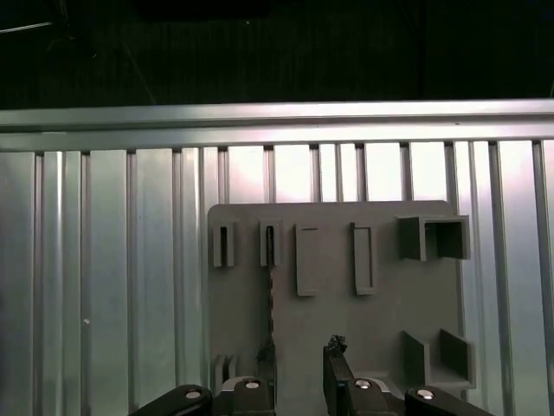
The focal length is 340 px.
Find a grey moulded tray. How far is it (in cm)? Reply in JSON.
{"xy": [364, 272], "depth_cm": 27.8}
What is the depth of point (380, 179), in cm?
29.9
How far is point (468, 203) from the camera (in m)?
0.299
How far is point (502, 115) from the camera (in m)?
0.303
